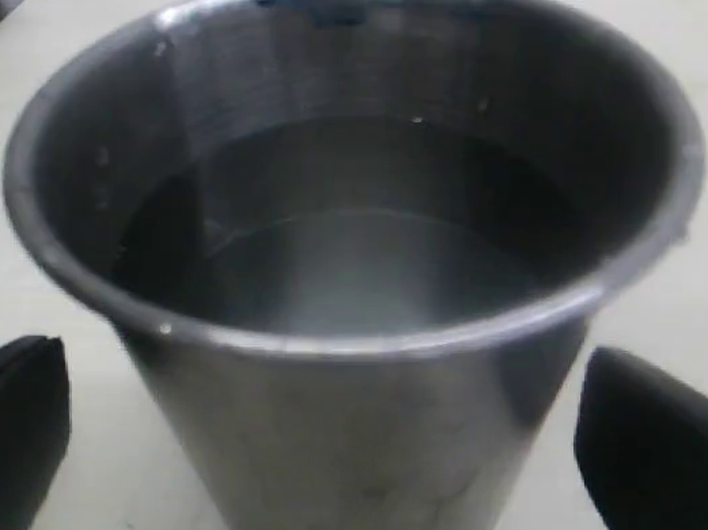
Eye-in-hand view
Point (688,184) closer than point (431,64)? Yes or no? yes
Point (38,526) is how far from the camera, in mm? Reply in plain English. From the lens, point (38,526) is about 172 millimetres away.
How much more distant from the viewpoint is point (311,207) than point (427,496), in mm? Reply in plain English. The distance from the camera to point (311,207) exceeds that to point (427,496) by 57 millimetres.
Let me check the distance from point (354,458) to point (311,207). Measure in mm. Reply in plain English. Measured in 3D, the distance from point (354,458) to point (311,207) is 80 millimetres.
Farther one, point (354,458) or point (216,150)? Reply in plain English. Between point (354,458) and point (216,150), the greater distance from the camera belongs to point (216,150).
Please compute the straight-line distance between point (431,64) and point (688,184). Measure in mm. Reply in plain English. The actual distance between point (431,64) and point (688,184) is close to 67 millimetres.
